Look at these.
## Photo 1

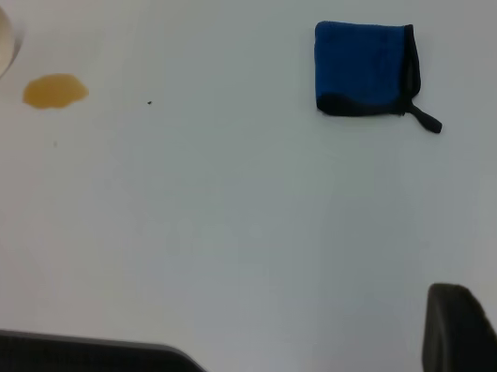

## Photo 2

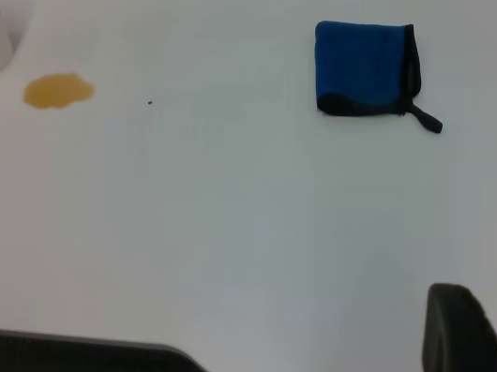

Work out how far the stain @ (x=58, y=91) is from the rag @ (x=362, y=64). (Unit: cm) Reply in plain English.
distance from the stain @ (x=58, y=91) to the rag @ (x=362, y=64) is roughly 31.7 cm
